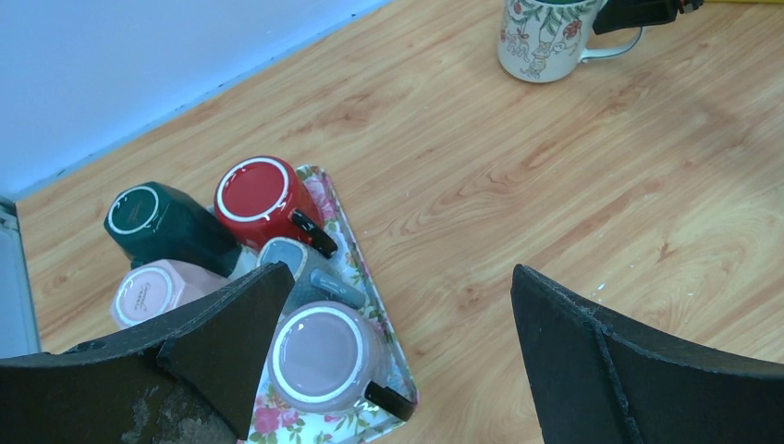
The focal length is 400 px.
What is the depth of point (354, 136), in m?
0.50
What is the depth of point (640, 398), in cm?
7.1
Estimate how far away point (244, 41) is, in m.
0.55
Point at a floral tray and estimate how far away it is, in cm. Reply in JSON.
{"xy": [281, 425], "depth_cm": 36.2}
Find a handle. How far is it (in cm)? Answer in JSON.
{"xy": [352, 296], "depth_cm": 36.1}
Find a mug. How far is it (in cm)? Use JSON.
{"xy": [330, 358], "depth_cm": 30.0}
